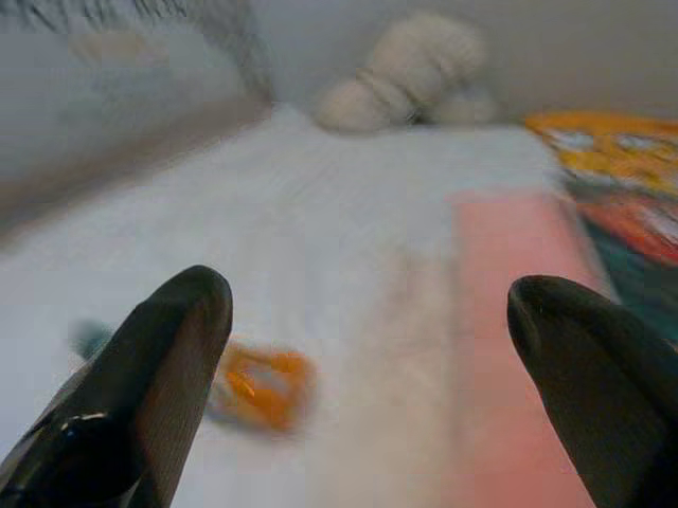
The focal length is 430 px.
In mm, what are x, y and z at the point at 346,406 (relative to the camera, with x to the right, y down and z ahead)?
(6, 121, 331)

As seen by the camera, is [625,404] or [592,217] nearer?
[625,404]

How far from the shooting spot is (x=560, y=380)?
83 millimetres

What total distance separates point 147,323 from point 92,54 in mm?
781

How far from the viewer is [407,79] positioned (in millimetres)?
1003

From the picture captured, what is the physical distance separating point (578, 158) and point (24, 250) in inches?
37.20

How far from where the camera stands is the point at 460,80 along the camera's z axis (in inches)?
40.63

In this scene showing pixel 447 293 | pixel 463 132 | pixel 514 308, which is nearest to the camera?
pixel 514 308

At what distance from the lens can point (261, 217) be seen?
2.027 ft

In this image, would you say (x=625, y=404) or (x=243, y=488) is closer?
(x=625, y=404)

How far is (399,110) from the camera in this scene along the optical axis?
103.7cm

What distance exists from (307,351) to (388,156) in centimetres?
56.4

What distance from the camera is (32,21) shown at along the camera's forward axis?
1.963 ft

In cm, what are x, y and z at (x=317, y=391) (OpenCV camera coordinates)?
(-1.7, 11.2, 34.3)

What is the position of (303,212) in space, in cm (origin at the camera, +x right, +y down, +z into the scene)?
(-5.3, -5.6, 63.9)

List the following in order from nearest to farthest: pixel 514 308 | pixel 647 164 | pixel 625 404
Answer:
pixel 625 404 → pixel 514 308 → pixel 647 164

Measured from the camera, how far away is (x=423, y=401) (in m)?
0.335

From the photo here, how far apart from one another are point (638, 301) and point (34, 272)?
1.874ft

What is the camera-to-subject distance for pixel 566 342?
0.263ft

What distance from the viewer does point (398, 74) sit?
1000 mm

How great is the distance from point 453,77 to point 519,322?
3.405ft

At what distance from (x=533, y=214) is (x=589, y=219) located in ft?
0.155

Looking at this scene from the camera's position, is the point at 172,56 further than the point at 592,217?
Yes
